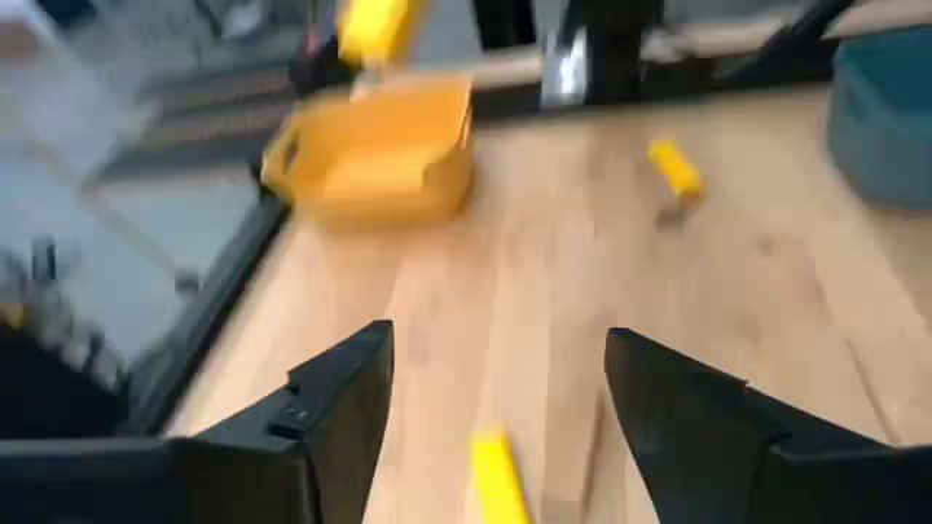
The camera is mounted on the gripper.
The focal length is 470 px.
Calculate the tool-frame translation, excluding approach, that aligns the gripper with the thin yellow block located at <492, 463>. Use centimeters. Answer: Go 0.3 centimeters right and 15.4 centimeters down.
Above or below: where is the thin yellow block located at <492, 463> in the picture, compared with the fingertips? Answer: The thin yellow block located at <492, 463> appears below the fingertips in the picture.
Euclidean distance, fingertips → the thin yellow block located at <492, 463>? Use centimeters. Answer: Distance is 20.1 centimeters.
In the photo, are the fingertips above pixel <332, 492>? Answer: Yes.
